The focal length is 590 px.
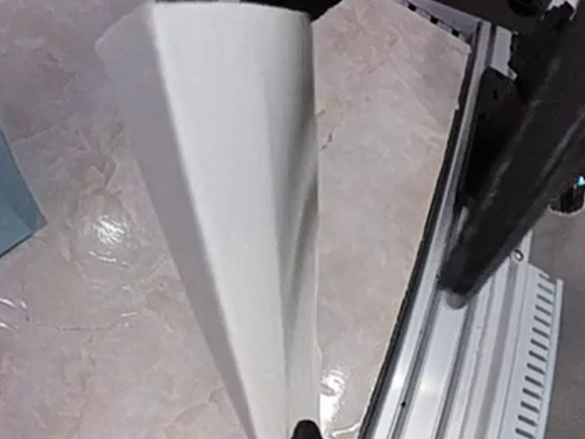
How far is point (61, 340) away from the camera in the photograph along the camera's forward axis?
0.307 meters

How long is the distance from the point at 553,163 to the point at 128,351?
0.286 m

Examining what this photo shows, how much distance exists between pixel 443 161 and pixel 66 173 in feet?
1.006

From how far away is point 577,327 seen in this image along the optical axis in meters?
0.446

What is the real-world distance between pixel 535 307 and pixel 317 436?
1.307ft

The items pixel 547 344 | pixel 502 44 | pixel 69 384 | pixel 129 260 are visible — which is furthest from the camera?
pixel 502 44

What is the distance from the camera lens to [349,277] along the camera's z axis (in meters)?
0.400

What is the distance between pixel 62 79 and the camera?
0.398 metres

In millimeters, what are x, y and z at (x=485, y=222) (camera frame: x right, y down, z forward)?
(28, 1, 82)

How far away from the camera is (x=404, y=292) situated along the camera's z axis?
0.410 meters

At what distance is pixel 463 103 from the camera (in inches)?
21.76

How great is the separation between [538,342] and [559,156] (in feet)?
1.289

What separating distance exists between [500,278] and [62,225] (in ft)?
1.048

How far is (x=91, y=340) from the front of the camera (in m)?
0.314

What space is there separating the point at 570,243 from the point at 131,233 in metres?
0.377

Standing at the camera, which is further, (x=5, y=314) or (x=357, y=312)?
(x=357, y=312)

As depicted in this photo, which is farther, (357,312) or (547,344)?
(547,344)

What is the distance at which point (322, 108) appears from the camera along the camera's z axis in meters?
0.476

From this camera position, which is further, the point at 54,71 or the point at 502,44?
the point at 502,44

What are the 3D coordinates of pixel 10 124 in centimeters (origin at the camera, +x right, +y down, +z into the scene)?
(-18.9, -6.0, 36.4)

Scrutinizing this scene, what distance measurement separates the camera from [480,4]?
0.445 ft

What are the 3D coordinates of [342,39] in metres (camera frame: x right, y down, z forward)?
(0.048, -0.168, 0.536)

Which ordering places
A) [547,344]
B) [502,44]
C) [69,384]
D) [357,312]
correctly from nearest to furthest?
[69,384], [357,312], [547,344], [502,44]
